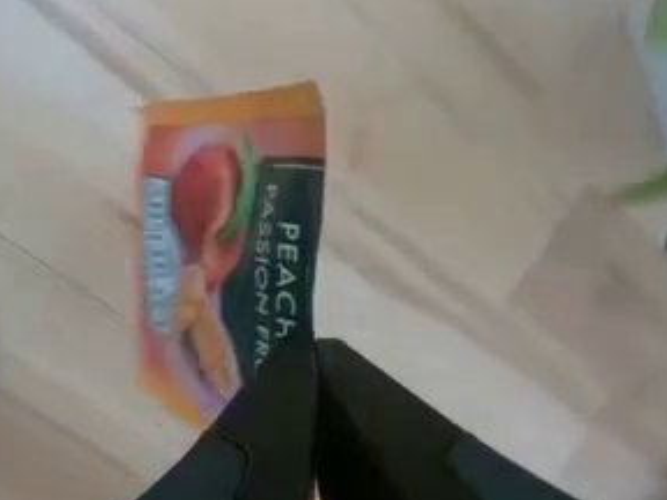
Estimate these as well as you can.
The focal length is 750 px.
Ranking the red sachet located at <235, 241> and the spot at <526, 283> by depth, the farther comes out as the spot at <526, 283>.
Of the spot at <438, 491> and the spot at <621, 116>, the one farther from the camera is the spot at <621, 116>.
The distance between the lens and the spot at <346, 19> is 0.195 meters.
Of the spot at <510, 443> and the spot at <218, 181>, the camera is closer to the spot at <218, 181>.
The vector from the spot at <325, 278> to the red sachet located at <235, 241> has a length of 0.082 meters.
